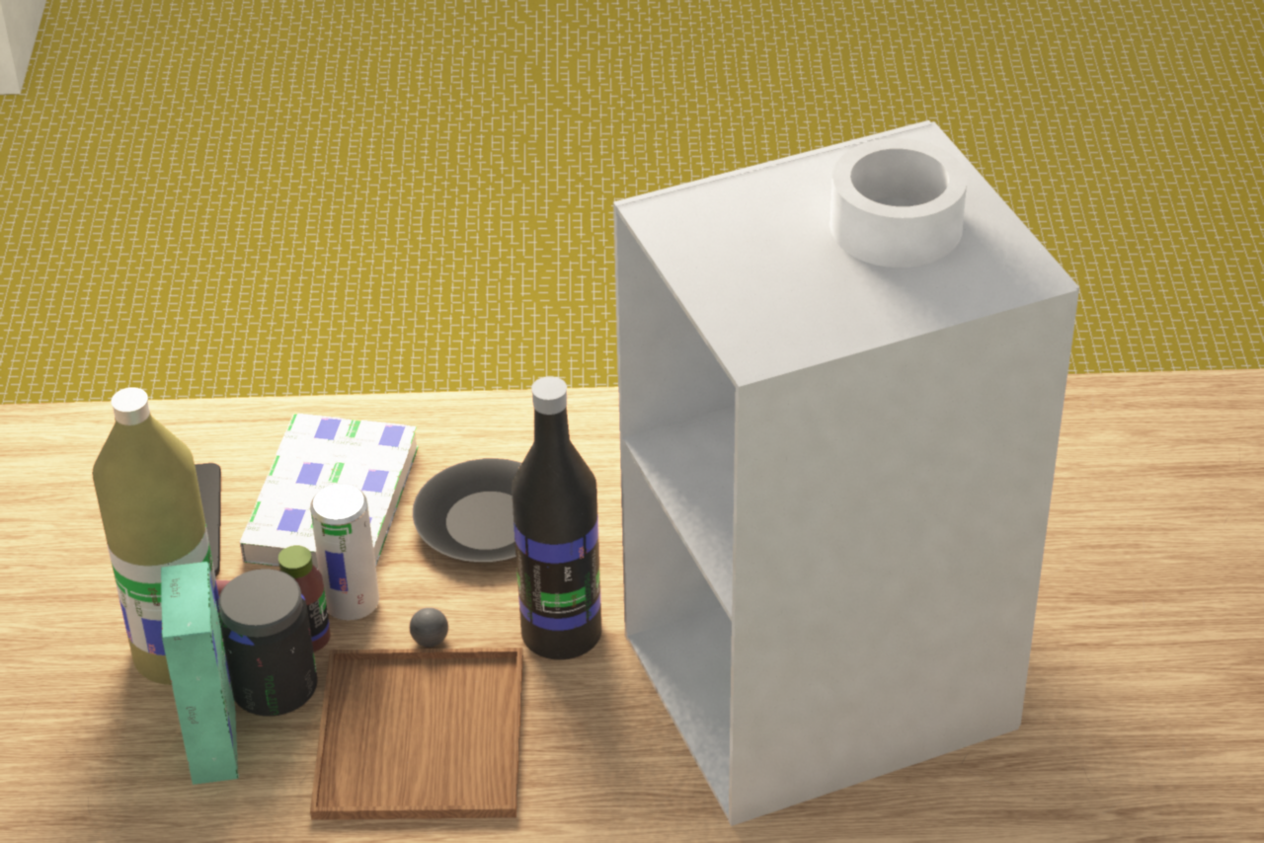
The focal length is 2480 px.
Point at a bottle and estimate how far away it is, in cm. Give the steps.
Position in the image: (147, 520)
Edge pixels: (108, 544), (205, 525)
Size in pixels = √((205 - 108)² + (544 - 525)²) = 99 px
Physical size ≈ 8.6 cm
Depth = focal length × physical size / size in pixels = 2480 × 8.6 / 99 = 215.4 cm
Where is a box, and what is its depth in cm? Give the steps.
Position in the image: (198, 672)
Edge pixels: (171, 678), (227, 667)
Size in pixels = √((227 - 171)² + (678 - 667)²) = 57 px
Physical size ≈ 5.0 cm
Depth = focal length × physical size / size in pixels = 2480 × 5.0 / 57 = 217.5 cm
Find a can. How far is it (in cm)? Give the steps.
Position in the image: (345, 551)
Edge pixels: (317, 556), (372, 548)
Size in pixels = √((372 - 317)² + (556 - 548)²) = 56 px
Physical size ≈ 5.0 cm
Depth = focal length × physical size / size in pixels = 2480 × 5.0 / 56 = 221.4 cm
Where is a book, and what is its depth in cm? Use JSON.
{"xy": [321, 465], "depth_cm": 245.3}
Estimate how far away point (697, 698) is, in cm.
224.5
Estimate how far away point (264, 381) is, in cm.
372.7
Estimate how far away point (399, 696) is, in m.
2.256
